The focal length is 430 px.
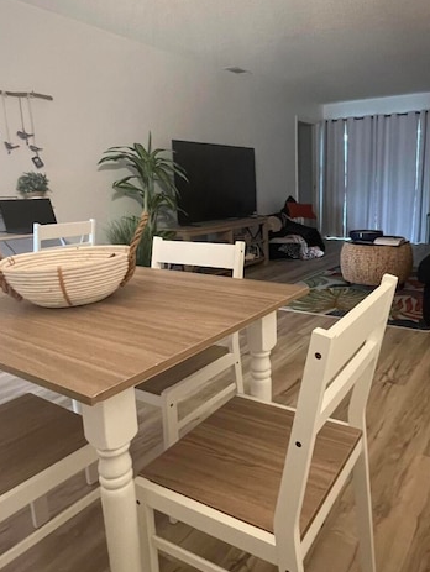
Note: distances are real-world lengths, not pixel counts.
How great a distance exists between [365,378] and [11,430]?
2.88 feet

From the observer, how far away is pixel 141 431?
1962 mm

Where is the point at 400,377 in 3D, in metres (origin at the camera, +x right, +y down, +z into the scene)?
(0.99, 0.48, 2.19)

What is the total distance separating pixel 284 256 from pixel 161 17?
3.08 m

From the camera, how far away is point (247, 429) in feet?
3.50

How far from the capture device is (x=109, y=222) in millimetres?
4186

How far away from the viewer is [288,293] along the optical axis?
1236mm

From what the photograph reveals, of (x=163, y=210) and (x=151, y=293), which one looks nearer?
(x=151, y=293)

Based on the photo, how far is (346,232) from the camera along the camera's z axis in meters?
7.19

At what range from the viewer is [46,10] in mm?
3450

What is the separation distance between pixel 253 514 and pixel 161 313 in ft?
1.64

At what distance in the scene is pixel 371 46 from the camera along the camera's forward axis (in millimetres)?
3853

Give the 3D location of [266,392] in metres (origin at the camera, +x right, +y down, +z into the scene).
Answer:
(0.16, 0.31, 1.28)

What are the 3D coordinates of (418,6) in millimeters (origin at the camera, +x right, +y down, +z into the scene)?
(1493, -2046, 2924)

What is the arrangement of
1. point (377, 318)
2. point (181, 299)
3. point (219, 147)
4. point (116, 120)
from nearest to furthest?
1. point (377, 318)
2. point (181, 299)
3. point (116, 120)
4. point (219, 147)

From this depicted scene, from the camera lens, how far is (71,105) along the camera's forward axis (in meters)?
3.73

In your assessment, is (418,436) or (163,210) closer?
(418,436)

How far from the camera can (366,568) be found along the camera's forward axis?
1.14 m

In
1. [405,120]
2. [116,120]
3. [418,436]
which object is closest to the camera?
[418,436]

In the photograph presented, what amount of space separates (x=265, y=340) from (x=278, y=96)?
219 inches

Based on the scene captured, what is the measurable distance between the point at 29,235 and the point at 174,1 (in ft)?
6.33

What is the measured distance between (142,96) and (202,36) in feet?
2.68

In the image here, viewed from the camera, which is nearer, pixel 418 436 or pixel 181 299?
pixel 181 299
